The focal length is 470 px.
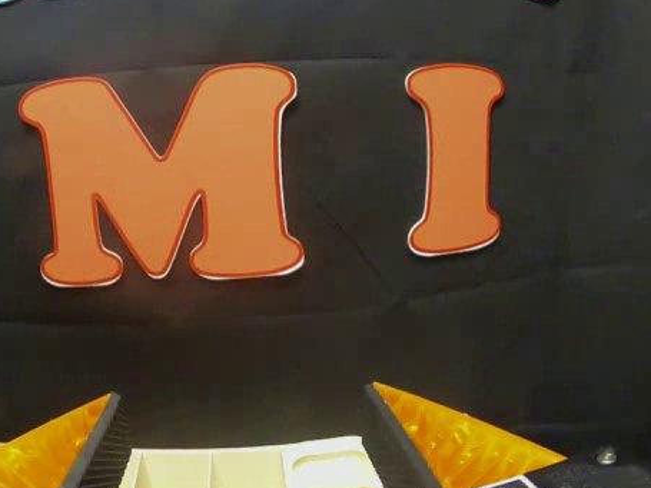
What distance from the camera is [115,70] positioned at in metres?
0.609

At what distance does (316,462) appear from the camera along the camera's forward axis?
505mm

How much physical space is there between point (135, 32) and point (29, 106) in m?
0.215

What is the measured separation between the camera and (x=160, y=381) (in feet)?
2.283

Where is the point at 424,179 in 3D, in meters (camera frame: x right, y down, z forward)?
(0.159, -0.111, 0.725)

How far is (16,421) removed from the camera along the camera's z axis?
666 mm

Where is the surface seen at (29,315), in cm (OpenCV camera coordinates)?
(-47.0, 14.6, 64.2)

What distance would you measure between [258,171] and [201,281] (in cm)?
20.5

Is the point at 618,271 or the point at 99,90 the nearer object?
the point at 99,90

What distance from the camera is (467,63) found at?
0.710 metres

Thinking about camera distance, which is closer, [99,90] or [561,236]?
[99,90]

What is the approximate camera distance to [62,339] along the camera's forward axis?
0.658 m

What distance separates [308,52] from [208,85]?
0.166 m

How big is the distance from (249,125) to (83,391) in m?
0.567

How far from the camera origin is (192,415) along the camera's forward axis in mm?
714

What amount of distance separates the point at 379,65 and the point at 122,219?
0.480m

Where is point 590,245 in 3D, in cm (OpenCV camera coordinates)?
(52.5, 1.8, 81.0)

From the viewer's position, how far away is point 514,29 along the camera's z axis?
718mm

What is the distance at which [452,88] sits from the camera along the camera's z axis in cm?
71.1

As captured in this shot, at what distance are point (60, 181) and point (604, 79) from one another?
1024 millimetres
